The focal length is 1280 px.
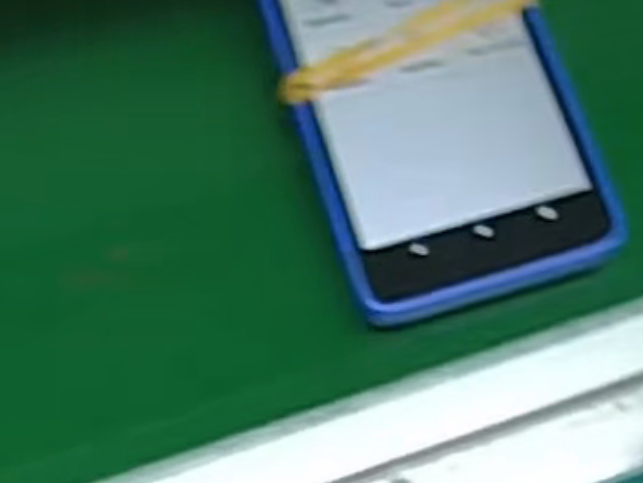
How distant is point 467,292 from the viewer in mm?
360

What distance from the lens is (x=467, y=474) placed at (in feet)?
1.17

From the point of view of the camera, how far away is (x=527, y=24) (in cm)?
38.4

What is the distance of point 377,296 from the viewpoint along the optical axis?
1.175 ft

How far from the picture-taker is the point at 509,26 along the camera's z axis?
0.38m

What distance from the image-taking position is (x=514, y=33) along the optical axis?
384 mm

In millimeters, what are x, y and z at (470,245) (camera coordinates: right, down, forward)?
(42, 1, 362)

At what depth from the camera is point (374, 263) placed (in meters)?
0.36

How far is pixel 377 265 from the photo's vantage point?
1.180 ft

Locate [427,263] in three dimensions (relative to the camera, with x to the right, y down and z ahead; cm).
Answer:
(3.0, 0.6, 36.0)

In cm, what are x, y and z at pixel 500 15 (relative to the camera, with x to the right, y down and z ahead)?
(5.4, -6.9, 38.5)

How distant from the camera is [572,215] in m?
0.36
